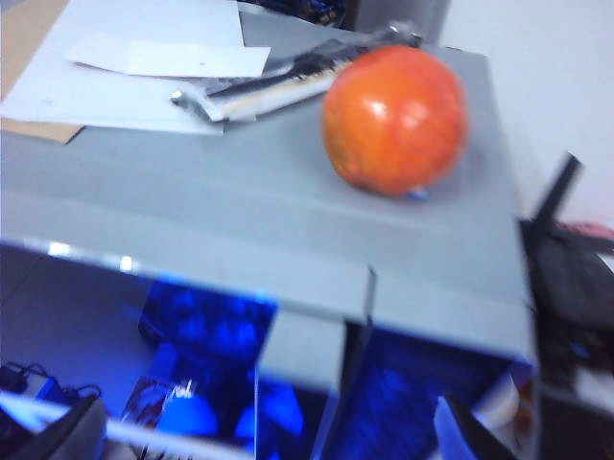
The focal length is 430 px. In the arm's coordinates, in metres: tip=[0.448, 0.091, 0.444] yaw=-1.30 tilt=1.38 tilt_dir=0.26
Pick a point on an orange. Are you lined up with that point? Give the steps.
Orange: at (393, 119)
Spot straight below the gripper: below the picture
Error right in the picture ≈ 0.044 m
Error up in the picture ≈ 0.138 m
Picture right, in the arm's axes = (cos(yaw), sin(yaw)) = (cos(-1.30), sin(-1.30)) = (0.267, -0.964)
Picture up, in the arm's axes = (-sin(yaw), cos(yaw)) = (0.964, 0.267)
Move = error right * picture right + error up * picture up = 0.044 * (0.267, -0.964) + 0.138 * (0.964, 0.267) = (0.145, -0.006) m
Target = tip + move = (0.448, 0.091) + (0.145, -0.006) = (0.593, 0.085) m
Distance to move = sqrt(0.145^2 + (-0.006)^2) = 0.145 m
Lined up (within 0.02 m)? 0.145 >= 0.02, so no
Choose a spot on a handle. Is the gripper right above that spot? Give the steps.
Handle: at (302, 375)
Spot straight below the gripper: below the picture
Error right in the picture ≈ 0.010 m
Error up in the picture ≈ 0.049 m
Picture right, in the arm's axes = (cos(yaw), sin(yaw)) = (cos(-1.30), sin(-1.30)) = (0.267, -0.964)
Picture up, in the arm's axes = (-sin(yaw), cos(yaw)) = (0.964, 0.267)
Move = error right * picture right + error up * picture up = 0.010 * (0.267, -0.964) + 0.049 * (0.964, 0.267) = (0.050, 0.003) m
Target = tip + move = (0.448, 0.091) + (0.050, 0.003) = (0.498, 0.094) m
Distance to move = sqrt(0.050^2 + 0.003^2) = 0.050 m
Lined up (within 0.02 m)? 0.050 >= 0.02, so no
